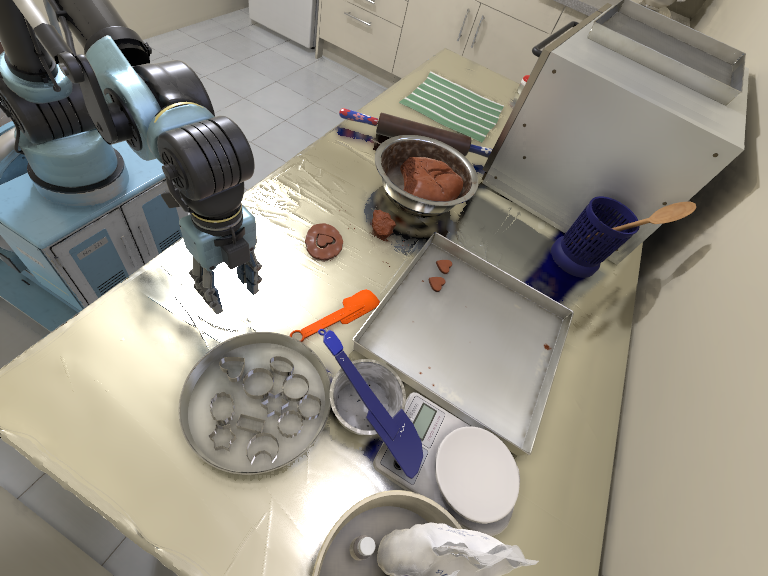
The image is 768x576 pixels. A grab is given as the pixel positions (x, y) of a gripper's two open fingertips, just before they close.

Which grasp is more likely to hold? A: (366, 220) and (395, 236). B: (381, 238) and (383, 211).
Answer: A

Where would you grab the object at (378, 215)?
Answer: [[367, 220], [396, 234]]

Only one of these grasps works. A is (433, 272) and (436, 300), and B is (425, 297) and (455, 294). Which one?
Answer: A

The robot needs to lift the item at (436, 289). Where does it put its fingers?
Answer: [[422, 278], [446, 291]]

